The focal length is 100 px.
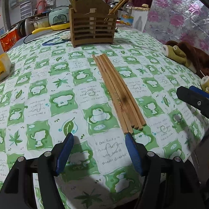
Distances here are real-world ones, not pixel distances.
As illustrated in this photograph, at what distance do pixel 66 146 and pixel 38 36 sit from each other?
0.625 meters

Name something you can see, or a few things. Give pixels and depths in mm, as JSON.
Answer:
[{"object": "slatted wooden utensil holder", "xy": [93, 30], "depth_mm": 245}]

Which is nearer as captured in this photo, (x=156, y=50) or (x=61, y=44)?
(x=61, y=44)

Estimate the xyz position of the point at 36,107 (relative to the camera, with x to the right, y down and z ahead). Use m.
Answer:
(-0.111, 0.003, 0.135)

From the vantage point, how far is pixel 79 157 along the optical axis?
0.104 meters

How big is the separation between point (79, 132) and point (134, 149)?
0.072 metres

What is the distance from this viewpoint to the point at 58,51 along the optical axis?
245mm

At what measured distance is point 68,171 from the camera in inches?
3.58

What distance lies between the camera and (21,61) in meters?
0.217

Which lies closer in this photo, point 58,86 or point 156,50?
point 58,86

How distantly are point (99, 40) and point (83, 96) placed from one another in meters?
0.239

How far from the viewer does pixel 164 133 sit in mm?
134

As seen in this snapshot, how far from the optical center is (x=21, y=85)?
0.518 ft

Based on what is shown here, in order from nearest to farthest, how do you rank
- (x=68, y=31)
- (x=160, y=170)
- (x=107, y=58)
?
(x=160, y=170) → (x=107, y=58) → (x=68, y=31)

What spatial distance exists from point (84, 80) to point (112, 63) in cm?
9.3

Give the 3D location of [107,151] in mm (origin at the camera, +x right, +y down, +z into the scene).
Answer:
(4, 59, 112)

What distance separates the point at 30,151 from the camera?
9.5 centimetres

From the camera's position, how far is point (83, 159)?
10.3 centimetres
